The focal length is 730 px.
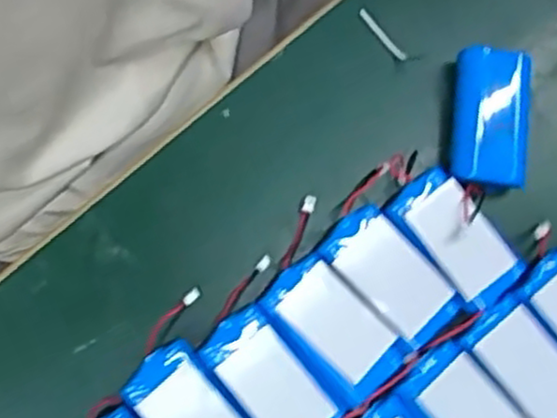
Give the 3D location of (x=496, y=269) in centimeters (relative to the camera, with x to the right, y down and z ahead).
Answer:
(10.3, 2.8, 34.6)

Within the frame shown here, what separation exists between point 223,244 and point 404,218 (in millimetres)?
88

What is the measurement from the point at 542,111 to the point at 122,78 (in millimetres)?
249

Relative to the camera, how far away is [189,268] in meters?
0.352

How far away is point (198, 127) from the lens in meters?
0.363

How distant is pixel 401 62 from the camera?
0.376m

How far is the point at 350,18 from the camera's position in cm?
37.8

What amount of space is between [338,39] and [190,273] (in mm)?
142

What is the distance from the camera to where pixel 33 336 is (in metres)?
0.339

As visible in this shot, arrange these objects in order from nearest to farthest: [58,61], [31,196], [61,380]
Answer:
[61,380] < [58,61] < [31,196]

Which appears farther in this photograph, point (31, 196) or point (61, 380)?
point (31, 196)

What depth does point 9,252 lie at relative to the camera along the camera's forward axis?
1.678 feet

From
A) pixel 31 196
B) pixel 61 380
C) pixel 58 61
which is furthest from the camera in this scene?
pixel 31 196

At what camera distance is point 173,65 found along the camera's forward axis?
1.565 feet

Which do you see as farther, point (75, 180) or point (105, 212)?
point (75, 180)

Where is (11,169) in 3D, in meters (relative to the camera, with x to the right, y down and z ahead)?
(-0.159, -0.024, 0.429)

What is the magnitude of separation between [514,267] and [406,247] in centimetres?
5.4

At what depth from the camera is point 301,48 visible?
14.73 inches

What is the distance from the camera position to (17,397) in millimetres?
334

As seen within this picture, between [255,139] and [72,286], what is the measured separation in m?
0.114

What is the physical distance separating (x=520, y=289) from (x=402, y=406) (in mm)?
80

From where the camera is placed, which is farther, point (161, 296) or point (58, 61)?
point (58, 61)

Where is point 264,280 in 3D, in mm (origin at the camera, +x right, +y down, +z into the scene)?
(-7, 35, 352)
